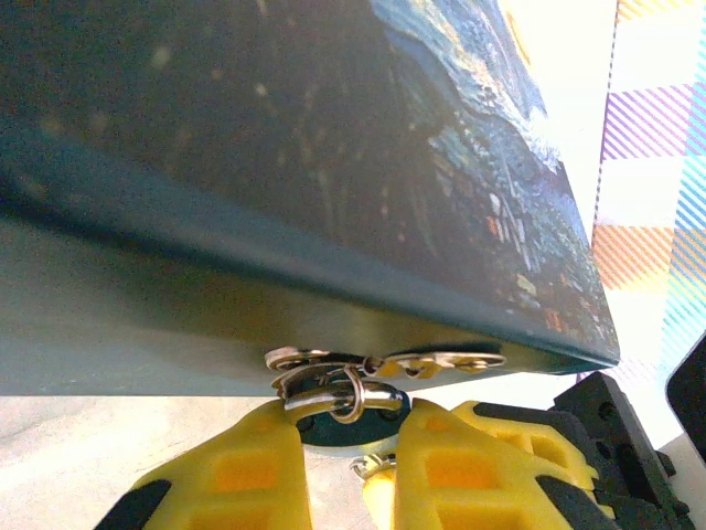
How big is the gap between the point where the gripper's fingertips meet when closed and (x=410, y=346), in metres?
0.03

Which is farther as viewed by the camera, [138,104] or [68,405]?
[68,405]

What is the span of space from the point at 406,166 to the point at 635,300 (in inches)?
25.04

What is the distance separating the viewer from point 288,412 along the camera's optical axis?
0.08 m

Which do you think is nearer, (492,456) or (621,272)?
(492,456)

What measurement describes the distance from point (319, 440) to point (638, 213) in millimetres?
636

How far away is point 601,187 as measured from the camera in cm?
59.4

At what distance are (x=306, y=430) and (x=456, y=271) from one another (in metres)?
0.04

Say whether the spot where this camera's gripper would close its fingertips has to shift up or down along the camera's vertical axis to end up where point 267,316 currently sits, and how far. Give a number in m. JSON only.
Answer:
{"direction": "up", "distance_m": 0.029}

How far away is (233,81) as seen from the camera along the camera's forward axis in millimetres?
46

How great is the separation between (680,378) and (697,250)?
517 millimetres

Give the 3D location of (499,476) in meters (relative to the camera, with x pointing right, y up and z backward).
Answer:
(0.022, -0.031, -0.063)

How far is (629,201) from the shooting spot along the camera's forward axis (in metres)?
0.57

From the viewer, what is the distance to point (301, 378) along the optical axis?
0.284ft

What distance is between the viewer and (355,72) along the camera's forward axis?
0.214ft

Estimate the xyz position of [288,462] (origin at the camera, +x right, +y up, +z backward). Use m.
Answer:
(-0.009, -0.031, -0.069)

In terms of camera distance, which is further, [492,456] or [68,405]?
[68,405]

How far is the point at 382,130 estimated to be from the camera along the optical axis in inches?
2.61

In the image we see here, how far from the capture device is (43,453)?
12.2 cm

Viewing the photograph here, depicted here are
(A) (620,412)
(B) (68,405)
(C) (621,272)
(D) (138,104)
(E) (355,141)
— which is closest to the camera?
(D) (138,104)

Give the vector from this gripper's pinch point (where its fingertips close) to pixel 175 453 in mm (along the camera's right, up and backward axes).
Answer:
(-61, -31, -60)

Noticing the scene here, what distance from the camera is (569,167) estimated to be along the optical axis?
1.444 ft

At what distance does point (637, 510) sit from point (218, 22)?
162 millimetres

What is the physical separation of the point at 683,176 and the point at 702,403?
0.54m

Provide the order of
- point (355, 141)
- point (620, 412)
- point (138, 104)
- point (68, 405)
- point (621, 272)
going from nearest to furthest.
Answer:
point (138, 104) → point (355, 141) → point (68, 405) → point (620, 412) → point (621, 272)

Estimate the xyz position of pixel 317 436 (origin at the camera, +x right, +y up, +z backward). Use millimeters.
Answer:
(-5, -30, -76)

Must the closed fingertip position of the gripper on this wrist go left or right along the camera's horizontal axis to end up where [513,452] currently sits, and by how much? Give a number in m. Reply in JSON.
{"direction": "right", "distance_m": 0.026}
